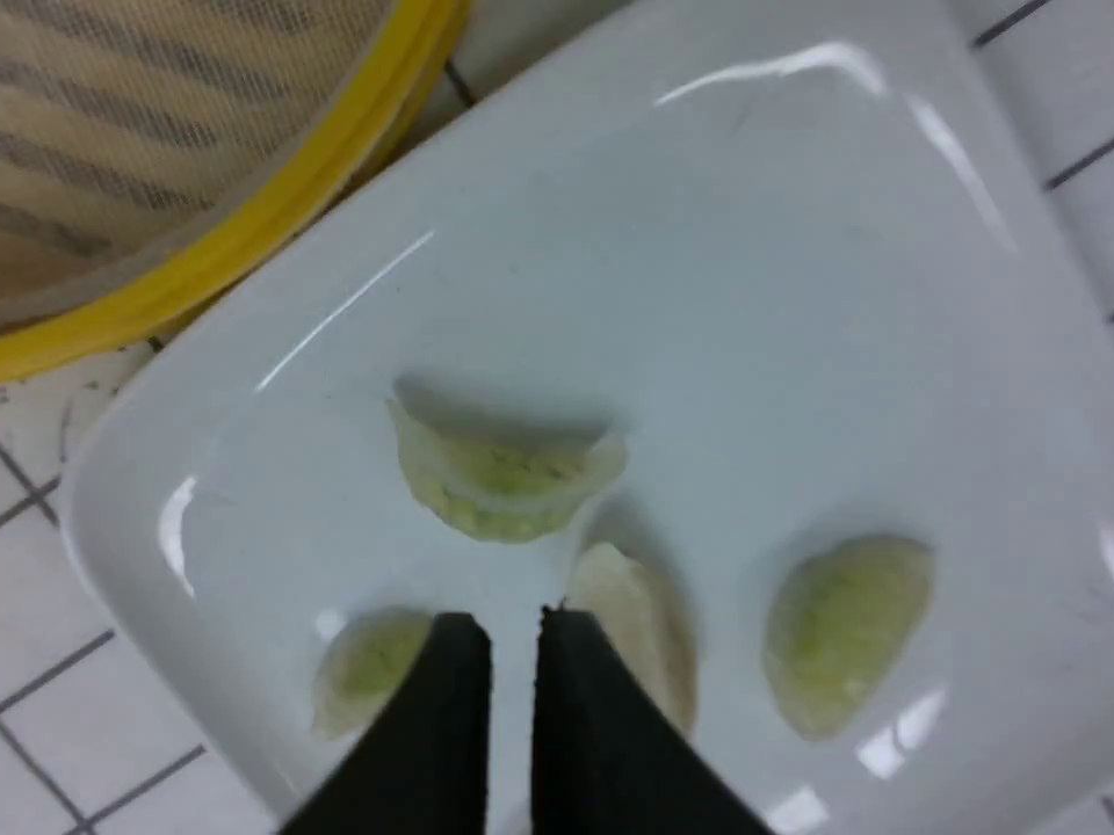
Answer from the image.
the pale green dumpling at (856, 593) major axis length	5.4 centimeters
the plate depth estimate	25.3 centimeters
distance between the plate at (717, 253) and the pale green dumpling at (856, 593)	9.2 centimeters
